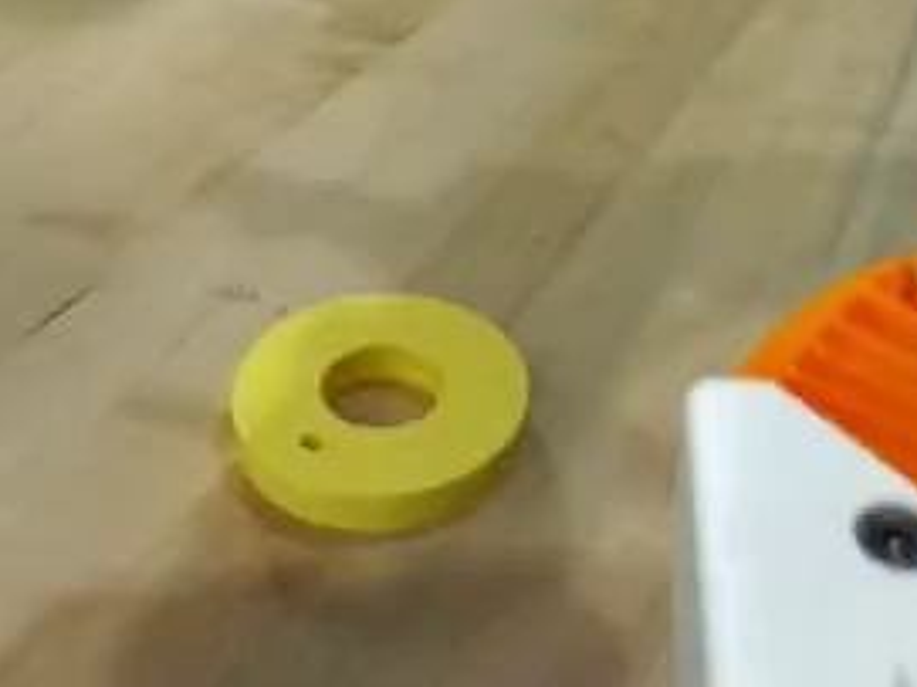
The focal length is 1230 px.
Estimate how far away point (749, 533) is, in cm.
11.1
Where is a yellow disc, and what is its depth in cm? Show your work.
Pixel: (356, 475)
Opposite edges: (231, 412), (522, 412)
Size in pixels = 522 - 231 = 291 px
Actual size ≈ 8.5 cm
Depth = focal length · actual size / size in pixels = 1230 · 8.5 / 291 = 35.9 cm
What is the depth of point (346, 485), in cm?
34.3
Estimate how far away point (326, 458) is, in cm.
35.0
